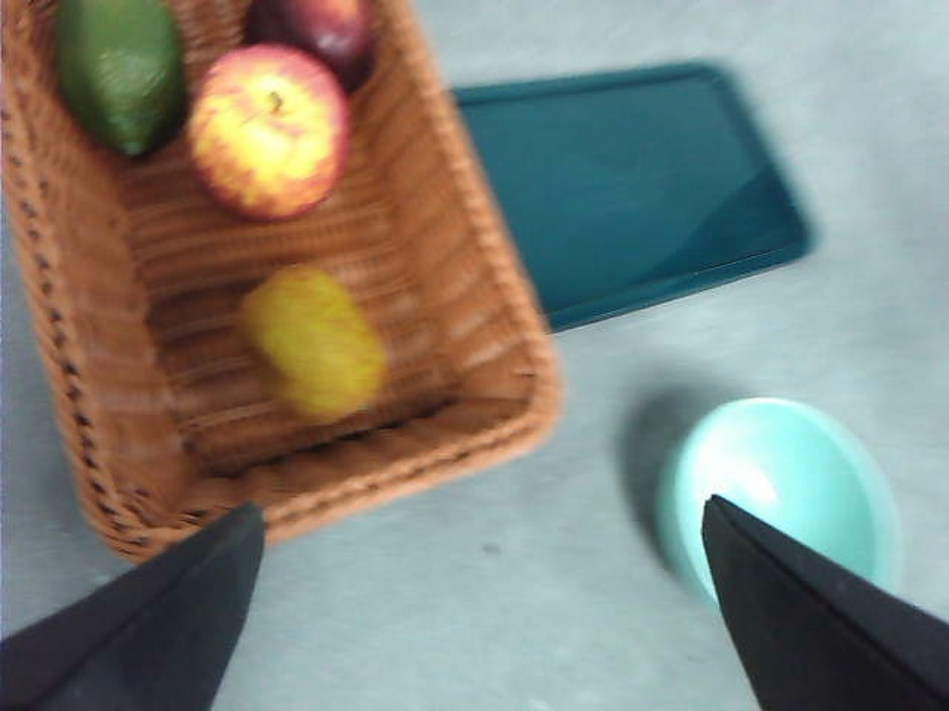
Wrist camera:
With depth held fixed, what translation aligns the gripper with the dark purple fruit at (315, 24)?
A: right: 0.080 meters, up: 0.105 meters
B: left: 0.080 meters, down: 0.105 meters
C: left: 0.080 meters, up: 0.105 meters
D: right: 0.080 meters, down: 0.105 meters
C
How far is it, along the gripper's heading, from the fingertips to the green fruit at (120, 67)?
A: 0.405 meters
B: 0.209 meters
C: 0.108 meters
B
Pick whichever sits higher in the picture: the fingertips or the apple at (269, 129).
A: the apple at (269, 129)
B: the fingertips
A
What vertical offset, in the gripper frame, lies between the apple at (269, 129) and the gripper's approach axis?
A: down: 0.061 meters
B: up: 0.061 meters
B
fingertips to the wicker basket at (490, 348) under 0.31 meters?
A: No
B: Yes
B
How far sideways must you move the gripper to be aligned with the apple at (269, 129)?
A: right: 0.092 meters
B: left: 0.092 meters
B
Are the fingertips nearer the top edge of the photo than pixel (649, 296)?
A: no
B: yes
A
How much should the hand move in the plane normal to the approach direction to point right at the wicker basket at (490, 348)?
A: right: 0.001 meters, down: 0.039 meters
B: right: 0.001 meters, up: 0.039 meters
A
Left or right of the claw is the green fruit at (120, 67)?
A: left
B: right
A
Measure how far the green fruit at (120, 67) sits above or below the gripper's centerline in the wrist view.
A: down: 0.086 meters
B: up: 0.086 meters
B
